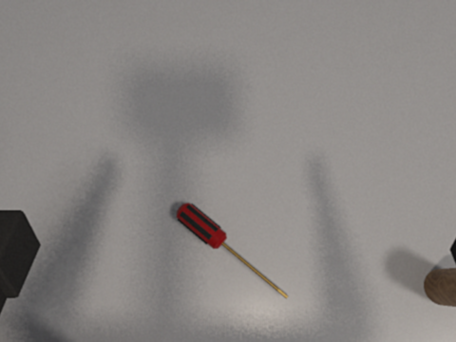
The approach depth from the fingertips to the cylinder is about 117 mm.
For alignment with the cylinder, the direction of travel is right.
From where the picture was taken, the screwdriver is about 370 mm away.
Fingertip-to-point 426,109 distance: 371 mm.
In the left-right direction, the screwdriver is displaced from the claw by 29 mm to the left.
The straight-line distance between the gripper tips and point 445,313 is 338 mm.
